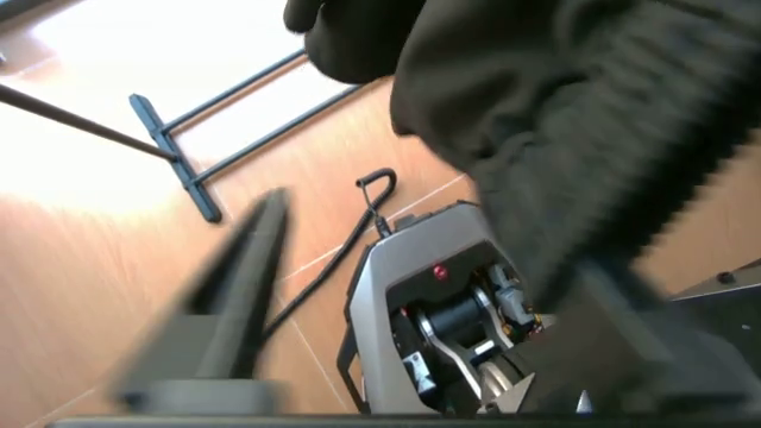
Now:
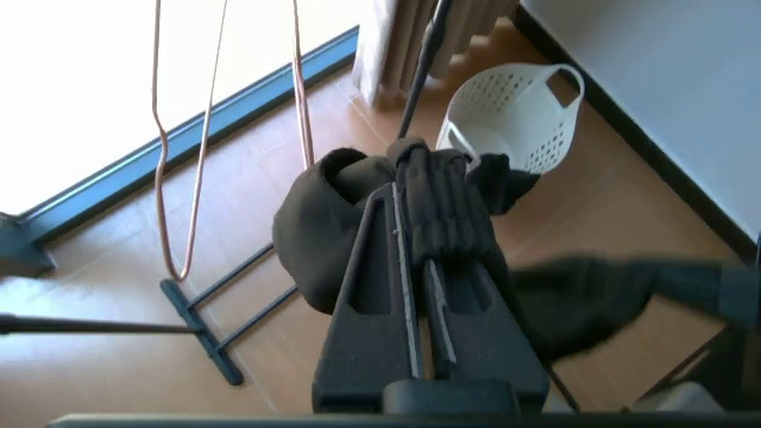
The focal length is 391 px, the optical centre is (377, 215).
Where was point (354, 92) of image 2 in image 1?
out of view
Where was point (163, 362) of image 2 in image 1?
[134, 186]
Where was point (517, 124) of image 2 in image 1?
out of view
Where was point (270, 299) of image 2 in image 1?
[257, 134]
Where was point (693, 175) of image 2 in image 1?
out of view
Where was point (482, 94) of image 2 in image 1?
out of view
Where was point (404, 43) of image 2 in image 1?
out of view
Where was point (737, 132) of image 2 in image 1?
out of view
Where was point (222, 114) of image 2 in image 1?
out of view
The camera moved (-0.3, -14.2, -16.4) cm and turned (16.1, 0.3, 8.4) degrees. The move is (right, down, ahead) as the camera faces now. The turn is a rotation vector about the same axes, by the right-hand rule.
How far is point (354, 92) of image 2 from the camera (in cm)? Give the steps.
In image 1: out of view, so can't triangulate
Estimated depth: about 147.8 cm
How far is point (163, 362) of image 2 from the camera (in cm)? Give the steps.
In image 1: (134, 186)
Lens distortion: small
With the camera's turn undone = (134, 186) rotated by (-16.1, -0.3, -8.4) degrees = (130, 335)
Shift in x = 130 - 163 = -33 px
Pixels from centre = 130 - 377 = -247 px
Depth = (focal length * move right - pixels from centre * move ahead) / shift = (391 * (-0.3) - (-247) * (-16.4)) / (-33) = (-117.3 - 4050.8) / (-33) = -4168.1 / (-33) = 126.3 cm
